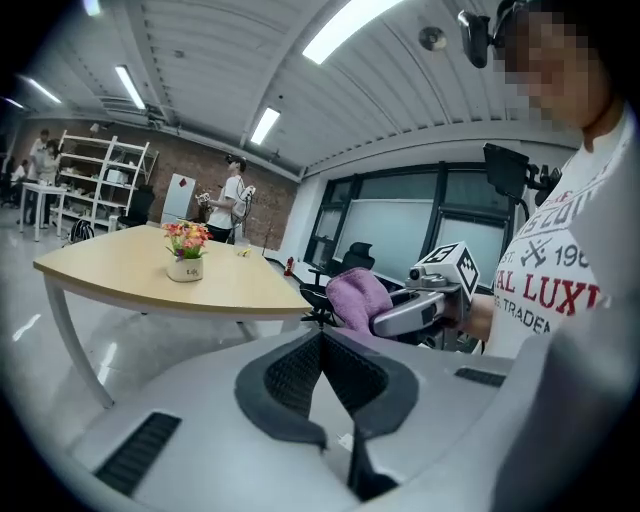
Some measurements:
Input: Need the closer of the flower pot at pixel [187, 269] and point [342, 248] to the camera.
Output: The flower pot at pixel [187, 269]
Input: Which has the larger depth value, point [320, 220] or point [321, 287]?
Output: Point [320, 220]
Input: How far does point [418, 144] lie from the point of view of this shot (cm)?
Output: About 158 cm
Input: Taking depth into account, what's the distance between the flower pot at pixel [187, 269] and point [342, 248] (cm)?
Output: About 283 cm
